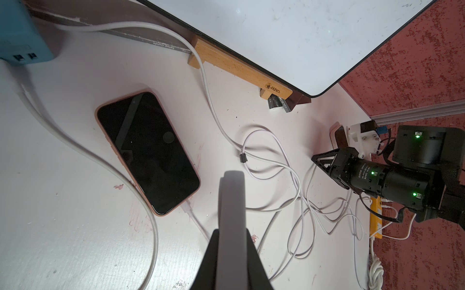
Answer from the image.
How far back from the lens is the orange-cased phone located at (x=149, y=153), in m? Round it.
0.21 m

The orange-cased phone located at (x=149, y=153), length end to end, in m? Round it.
0.15 m

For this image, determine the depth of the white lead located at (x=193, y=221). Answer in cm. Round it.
24 cm

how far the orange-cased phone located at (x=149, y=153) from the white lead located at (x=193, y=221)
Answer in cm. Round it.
11 cm

